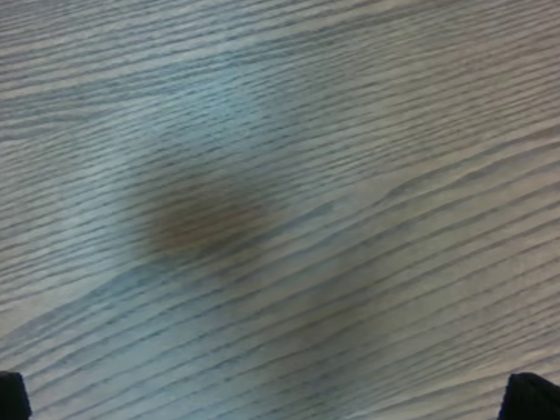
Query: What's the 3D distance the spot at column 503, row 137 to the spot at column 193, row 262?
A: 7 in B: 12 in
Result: A
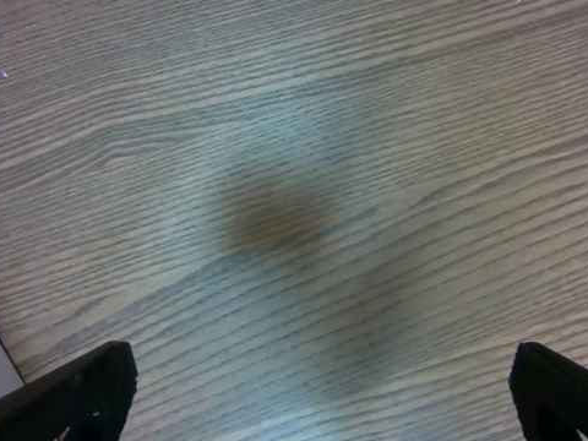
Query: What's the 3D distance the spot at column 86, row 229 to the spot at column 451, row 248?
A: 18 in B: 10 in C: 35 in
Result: B
